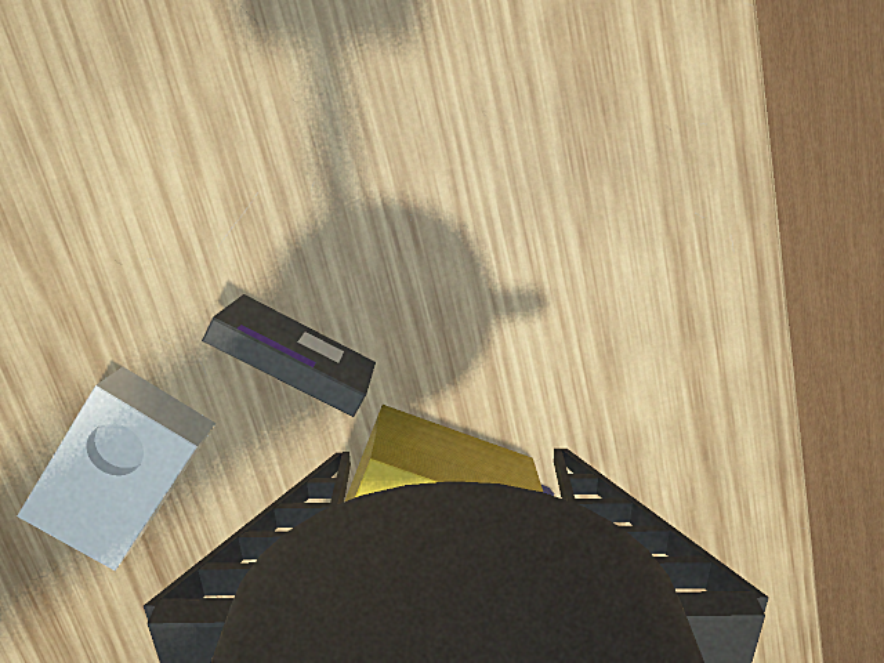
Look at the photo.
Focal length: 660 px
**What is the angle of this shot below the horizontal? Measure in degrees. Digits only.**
75

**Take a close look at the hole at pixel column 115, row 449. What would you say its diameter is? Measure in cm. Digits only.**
2.3

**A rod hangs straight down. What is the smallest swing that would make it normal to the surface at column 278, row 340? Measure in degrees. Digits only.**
90

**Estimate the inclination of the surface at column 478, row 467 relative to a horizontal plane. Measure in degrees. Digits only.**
90

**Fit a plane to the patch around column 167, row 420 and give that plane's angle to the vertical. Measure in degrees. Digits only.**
1

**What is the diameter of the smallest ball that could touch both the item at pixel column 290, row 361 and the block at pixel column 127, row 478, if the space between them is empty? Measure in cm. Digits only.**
4.6

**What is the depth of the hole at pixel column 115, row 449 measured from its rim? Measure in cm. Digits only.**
0.7

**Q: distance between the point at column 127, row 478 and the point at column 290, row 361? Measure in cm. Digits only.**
9.3

